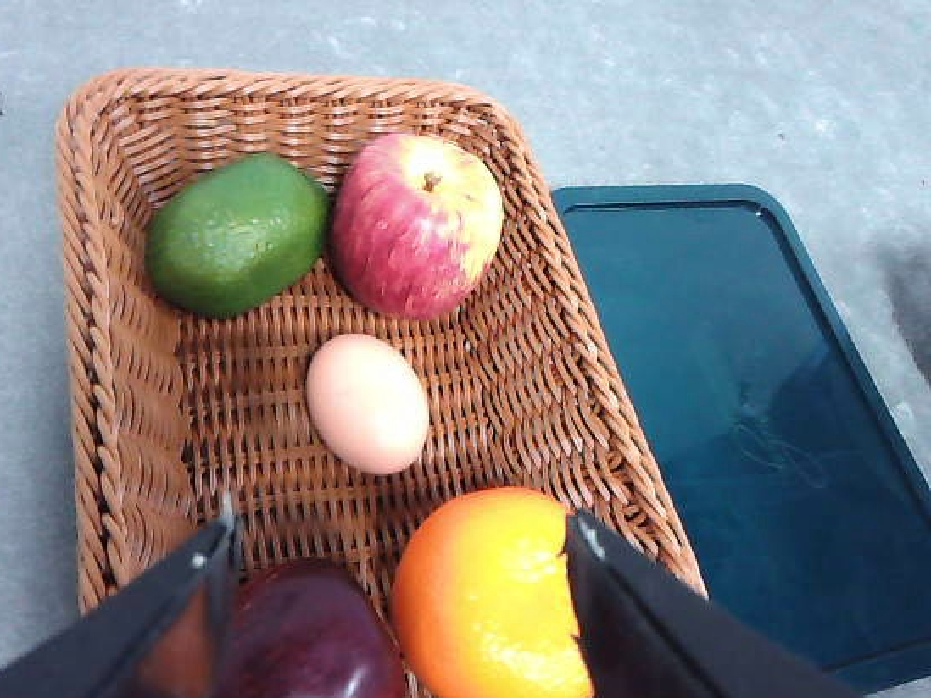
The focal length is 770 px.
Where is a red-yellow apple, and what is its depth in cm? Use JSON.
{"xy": [416, 224], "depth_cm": 29.6}
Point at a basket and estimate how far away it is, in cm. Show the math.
Pixel: (187, 402)
Endpoints: (70, 351), (596, 322)
Apparent size = sqrt((596 - 70)^2 + (351 - 322)^2) = 527 px
Actual size ≈ 19.9 cm
Distance from the camera = focal length * actual size / apparent size = 770 * 19.9 / 527 = 29.1 cm
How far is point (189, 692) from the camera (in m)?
0.102
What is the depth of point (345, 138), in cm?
35.5
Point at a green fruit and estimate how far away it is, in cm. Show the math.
Pixel: (239, 234)
Endpoints: (157, 286), (319, 184)
Apparent size = sqrt((319 - 157)^2 + (286 - 184)^2) = 191 px
Actual size ≈ 7.7 cm
Distance from the camera = focal length * actual size / apparent size = 770 * 7.7 / 191 = 31.0 cm
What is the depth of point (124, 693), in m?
0.083
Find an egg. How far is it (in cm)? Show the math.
Pixel: (367, 404)
Endpoints: (317, 353), (418, 454)
Apparent size = sqrt((418 - 317)^2 + (454 - 353)^2) = 143 px
Actual size ≈ 5.6 cm
Distance from the camera = focal length * actual size / apparent size = 770 * 5.6 / 143 = 30.2 cm
